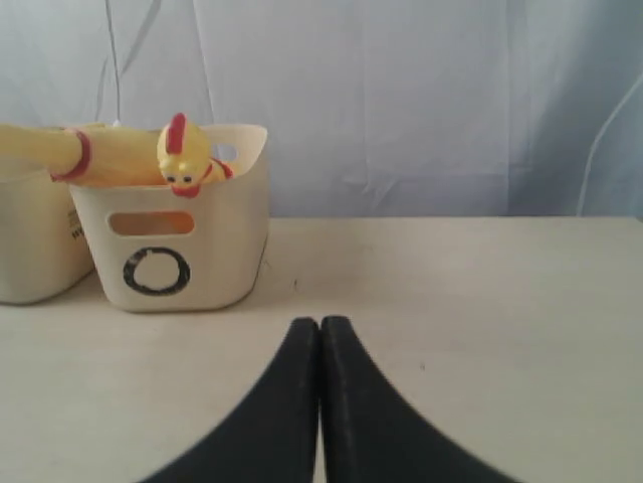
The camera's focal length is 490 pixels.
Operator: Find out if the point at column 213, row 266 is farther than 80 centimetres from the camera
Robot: No.
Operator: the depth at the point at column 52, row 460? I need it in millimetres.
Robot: 347 millimetres.
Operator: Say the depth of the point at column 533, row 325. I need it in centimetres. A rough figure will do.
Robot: 47 centimetres.
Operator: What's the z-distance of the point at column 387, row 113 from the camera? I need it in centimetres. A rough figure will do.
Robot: 77 centimetres.
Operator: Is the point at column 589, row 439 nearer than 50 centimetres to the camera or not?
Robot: Yes.
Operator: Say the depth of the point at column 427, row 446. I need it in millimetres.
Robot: 67 millimetres.
